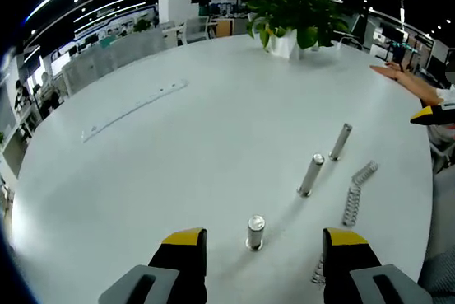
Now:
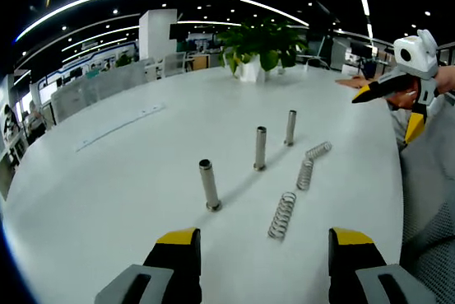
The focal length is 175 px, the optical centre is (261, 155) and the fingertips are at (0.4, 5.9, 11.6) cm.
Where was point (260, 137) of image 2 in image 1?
[313, 167]
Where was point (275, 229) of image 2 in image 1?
[318, 274]
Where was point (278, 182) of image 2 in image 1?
[322, 213]
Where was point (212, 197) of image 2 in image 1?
[254, 235]
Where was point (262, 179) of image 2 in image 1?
[305, 208]
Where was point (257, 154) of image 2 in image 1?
[306, 181]
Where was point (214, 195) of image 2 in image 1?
[256, 234]
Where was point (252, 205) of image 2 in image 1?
[295, 244]
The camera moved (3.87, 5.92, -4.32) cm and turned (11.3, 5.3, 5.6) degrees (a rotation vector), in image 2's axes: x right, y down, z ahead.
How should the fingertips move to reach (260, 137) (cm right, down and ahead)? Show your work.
Match in image 1: (313, 167)
Lens distortion: small
Corrected for the turn = (313, 167) rotated by (-11.3, -5.3, -5.6) degrees = (300, 197)
Shift in y = 197 - 137 = 60 px
Pixels from centre = 197 - 155 = 42 px
Depth = (focal length · move down - pixels from centre · move ahead) / shift = (175 · 5.92 - 42 · (-4.32)) / 60 = (1036 - (-181.44)) / 60 = 1217.44 / 60 = 20.3 cm
Right of the camera = (x - centre x) · depth / focal length = (260 - 261) · 20.3 / 175 = -0.1 cm
Down from the camera = (y - centre y) · depth / focal length = (137 - 155) · 20.3 / 175 = -2.1 cm
Offset = (right, down, depth) - fingertips = (-0.1, -2.1, 20.3) - (0.4, 5.9, 11.6) = (-0.5, -8.0, 8.7) cm
Between the fingers? no
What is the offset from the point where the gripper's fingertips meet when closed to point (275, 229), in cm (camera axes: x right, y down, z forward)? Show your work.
Match in image 1: (318, 274)
Lens distortion: too large to triangulate
Estimated depth ≈ 15.5 cm
Right of the camera ≈ 1.4 cm
Down from the camera ≈ 7.0 cm
Offset = (right, down, depth) - fingertips = (1.4, 7.0, 15.5) - (0.4, 5.9, 11.6) = (1.0, 1.1, 3.9) cm
Between the fingers? no
